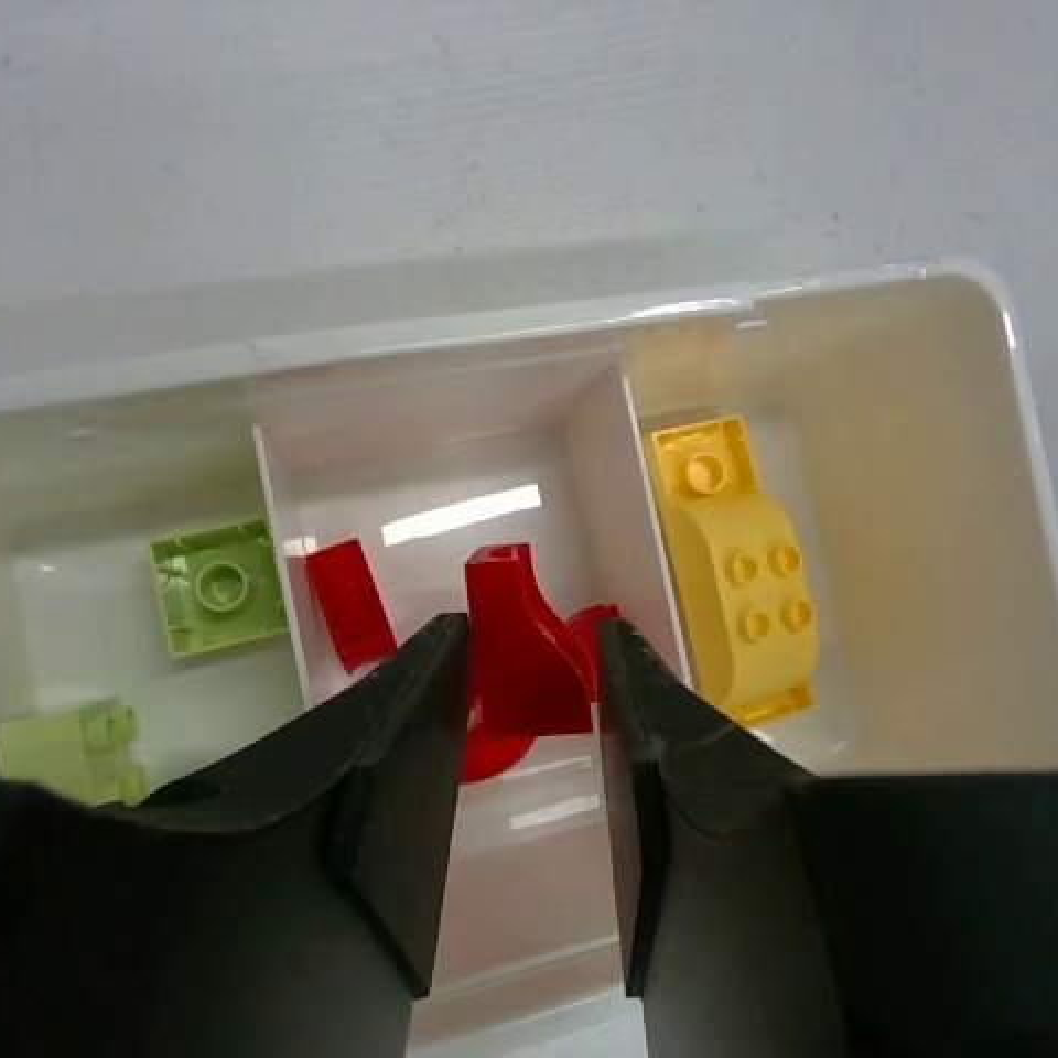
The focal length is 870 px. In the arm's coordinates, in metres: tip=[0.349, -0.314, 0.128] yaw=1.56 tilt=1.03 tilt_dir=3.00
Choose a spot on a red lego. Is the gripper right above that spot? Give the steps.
Red lego: pixel (340, 574)
Where the gripper would land: (478, 644)
Offset right in the image ≈ -0.040 m
Offset up in the image ≈ 0.019 m
Image right, in the arm's axes = (cos(yaw), sin(yaw)) = (cos(1.56), sin(1.56)) = (0.011, 1.000)
Image up, in the arm's axes = (-sin(yaw), cos(yaw)) = (-1.000, 0.011)
Move = offset right × image right + offset up × image up = -0.040 × (0.011, 1.000) + 0.019 × (-1.000, 0.011) = (-0.019, -0.040) m
New position = tip + move = (0.349, -0.314) + (-0.019, -0.040) = (0.330, -0.354) m
Distance to move = √((-0.019)² + (-0.040)²) = 0.044 m
Lined up (within 0.02 m)? 0.044 ≥ 0.02, so no
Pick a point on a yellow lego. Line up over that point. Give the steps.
Yellow lego: pixel (732, 545)
Where the gripper would land: (478, 644)
Offset right in the image ≈ 0.069 m
Offset up in the image ≈ 0.027 m
Image right, in the arm's axes = (cos(yaw), sin(yaw)) = (cos(1.56), sin(1.56)) = (0.011, 1.000)
Image up, in the arm's axes = (-sin(yaw), cos(yaw)) = (-1.000, 0.011)
Move = offset right × image right + offset up × image up = 0.069 × (0.011, 1.000) + 0.027 × (-1.000, 0.011) = (-0.026, 0.069) m
New position = tip + move = (0.349, -0.314) + (-0.026, 0.069) = (0.323, -0.245) m
Distance to move = √((-0.026)² + 0.069²) = 0.074 m
Lined up before the move (within 0.02 m)? 0.074 ≥ 0.02, so no
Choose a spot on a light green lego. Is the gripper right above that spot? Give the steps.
Light green lego: pixel (76, 754)
Where the gripper would land: (478, 644)
Offset right in the image ≈ -0.100 m
Offset up in the image ≈ -0.027 m
Image right, in the arm's axes = (cos(yaw), sin(yaw)) = (cos(1.56), sin(1.56)) = (0.011, 1.000)
Image up, in the arm's axes = (-sin(yaw), cos(yaw)) = (-1.000, 0.011)
Move = offset right × image right + offset up × image up = -0.100 × (0.011, 1.000) + (-0.027) × (-1.000, 0.011) = (0.026, -0.100) m
New position = tip + move = (0.349, -0.314) + (0.026, -0.100) = (0.375, -0.414) m
Distance to move = √(0.026² + (-0.100)²) = 0.103 m
Lined up (within 0.02 m)? 0.103 ≥ 0.02, so no
